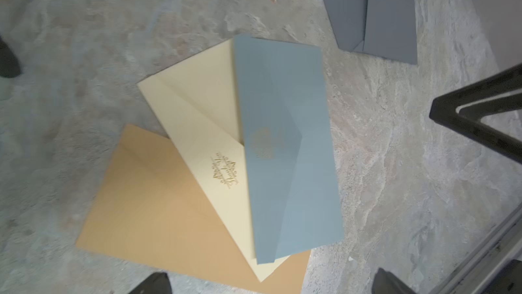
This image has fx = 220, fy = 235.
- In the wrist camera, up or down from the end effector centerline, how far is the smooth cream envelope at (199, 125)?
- 0.6 inches up
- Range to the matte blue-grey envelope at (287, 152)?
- 9.5 inches
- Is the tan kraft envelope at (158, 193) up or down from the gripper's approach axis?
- down
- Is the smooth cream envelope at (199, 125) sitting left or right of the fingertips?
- left
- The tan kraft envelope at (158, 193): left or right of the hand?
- left
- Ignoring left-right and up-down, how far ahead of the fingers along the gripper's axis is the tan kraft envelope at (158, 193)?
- 4.1 inches
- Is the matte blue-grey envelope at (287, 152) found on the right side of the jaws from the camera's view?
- yep
